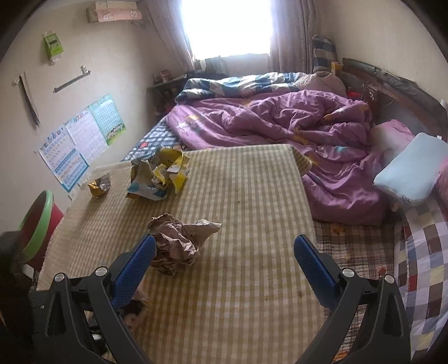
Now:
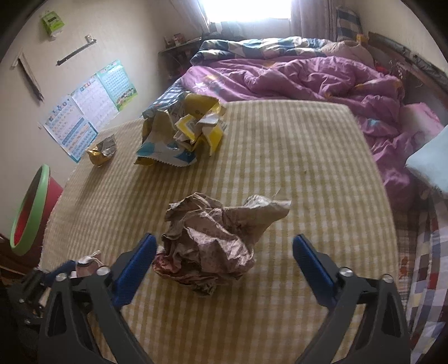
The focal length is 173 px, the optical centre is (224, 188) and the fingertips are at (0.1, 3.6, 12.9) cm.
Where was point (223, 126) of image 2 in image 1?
[187, 171]
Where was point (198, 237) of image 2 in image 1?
[168, 238]
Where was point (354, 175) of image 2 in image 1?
[279, 200]
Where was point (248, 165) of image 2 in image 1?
[200, 199]
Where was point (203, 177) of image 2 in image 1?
[171, 207]
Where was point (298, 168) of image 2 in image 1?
[234, 199]
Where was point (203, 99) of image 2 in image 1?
[172, 152]
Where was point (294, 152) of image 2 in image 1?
[233, 188]
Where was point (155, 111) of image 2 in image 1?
[139, 160]
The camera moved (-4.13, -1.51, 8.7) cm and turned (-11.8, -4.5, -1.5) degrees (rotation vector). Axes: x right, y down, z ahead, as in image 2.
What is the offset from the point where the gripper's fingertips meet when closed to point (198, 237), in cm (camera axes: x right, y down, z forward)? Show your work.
Same point in image 1: (168, 238)
Lens distortion: too large to triangulate
Estimated depth ≈ 9.9 cm
Right of the camera = (x − centre x) × depth ÷ focal length = (198 − 224) × 9.9 ÷ 173 = -1.5 cm
Down from the camera = (y − centre y) × depth ÷ focal length = (237 − 188) × 9.9 ÷ 173 = 2.8 cm
From the fingertips = (right, down, depth) − fingertips = (-1.5, 2.8, 9.9) − (0.1, 3.6, 12.9) = (-1.6, -0.8, -3.0) cm
Would closing now pinch that exact spot? maybe
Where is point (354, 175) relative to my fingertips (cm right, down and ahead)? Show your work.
Same point in image 1: (279, 200)
Lens distortion: too large to triangulate
Estimated depth ≈ 14.4 cm
Right of the camera ≈ 13.8 cm
Down from the camera ≈ -1.5 cm
From the fingertips = (right, down, depth) − fingertips = (13.8, -1.5, 14.4) − (0.1, 3.6, 12.9) = (13.7, -5.1, 1.5) cm
Would closing now pinch that exact spot? no
